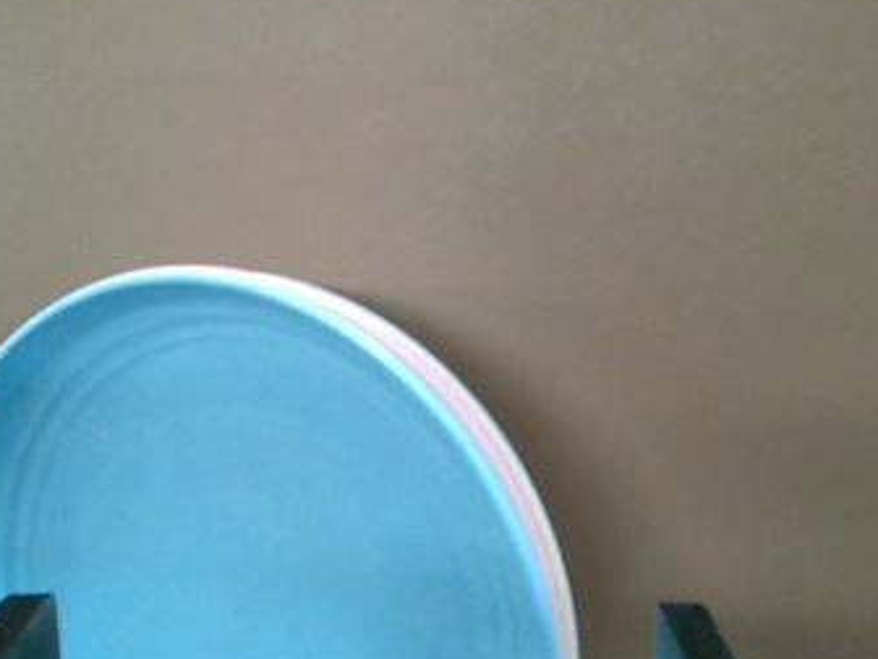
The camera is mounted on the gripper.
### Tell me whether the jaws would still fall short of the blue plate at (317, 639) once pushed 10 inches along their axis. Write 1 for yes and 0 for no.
0

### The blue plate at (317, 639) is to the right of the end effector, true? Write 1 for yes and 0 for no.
0

